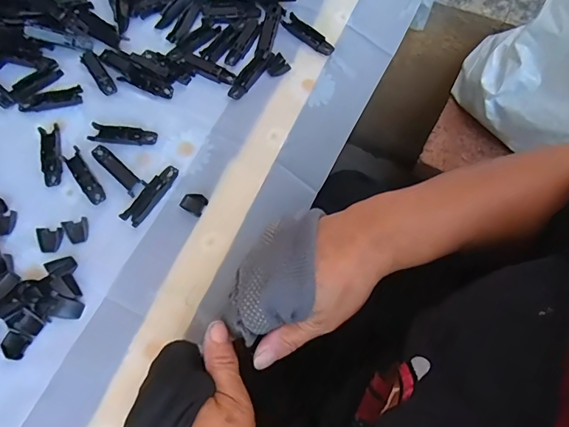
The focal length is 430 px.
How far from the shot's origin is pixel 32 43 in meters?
0.468

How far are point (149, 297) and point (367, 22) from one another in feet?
1.202

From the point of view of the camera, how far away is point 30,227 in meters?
0.403

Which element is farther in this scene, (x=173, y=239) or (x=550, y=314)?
(x=173, y=239)

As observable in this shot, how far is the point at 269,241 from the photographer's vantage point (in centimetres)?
30.6

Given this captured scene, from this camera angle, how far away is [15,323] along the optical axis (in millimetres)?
370

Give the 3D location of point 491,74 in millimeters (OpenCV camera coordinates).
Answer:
(257, -172, 514)

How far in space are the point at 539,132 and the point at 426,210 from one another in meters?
0.268

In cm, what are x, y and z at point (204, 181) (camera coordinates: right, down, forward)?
(-7.5, -3.0, 40.8)

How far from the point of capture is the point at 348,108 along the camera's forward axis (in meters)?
0.443

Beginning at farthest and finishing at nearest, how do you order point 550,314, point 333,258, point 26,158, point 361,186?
point 361,186, point 26,158, point 333,258, point 550,314

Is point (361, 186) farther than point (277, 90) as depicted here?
Yes

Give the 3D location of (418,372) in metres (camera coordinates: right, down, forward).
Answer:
(0.079, 0.094, 0.248)

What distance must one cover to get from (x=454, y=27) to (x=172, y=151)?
46.0cm

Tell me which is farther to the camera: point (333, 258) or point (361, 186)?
point (361, 186)

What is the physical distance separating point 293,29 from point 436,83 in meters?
0.367

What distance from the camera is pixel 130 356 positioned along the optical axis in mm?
353

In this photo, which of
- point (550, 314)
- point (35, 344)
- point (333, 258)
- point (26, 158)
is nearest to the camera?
point (550, 314)

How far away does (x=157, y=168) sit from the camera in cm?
41.8

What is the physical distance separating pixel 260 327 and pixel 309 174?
0.623 feet

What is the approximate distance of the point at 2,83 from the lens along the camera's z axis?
1.503 feet

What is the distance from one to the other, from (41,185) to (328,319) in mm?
302

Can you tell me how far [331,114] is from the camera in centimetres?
43.9
